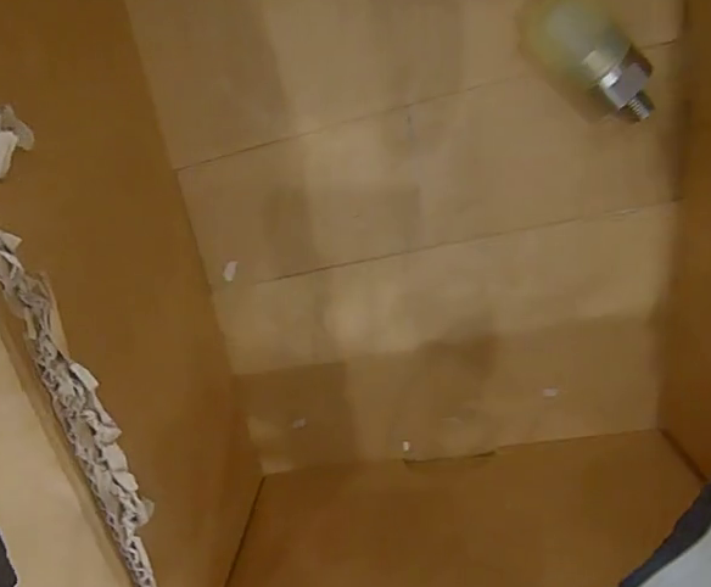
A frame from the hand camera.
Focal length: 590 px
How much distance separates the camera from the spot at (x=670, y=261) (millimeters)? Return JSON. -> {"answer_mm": 293}
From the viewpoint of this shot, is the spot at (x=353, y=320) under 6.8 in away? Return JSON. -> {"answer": false}
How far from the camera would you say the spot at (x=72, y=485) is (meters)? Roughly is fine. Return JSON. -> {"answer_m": 0.16}
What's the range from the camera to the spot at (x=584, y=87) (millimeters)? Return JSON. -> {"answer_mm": 269}
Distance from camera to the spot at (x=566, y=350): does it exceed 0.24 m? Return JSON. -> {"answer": true}
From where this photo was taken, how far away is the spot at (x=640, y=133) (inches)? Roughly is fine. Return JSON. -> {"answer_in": 11}
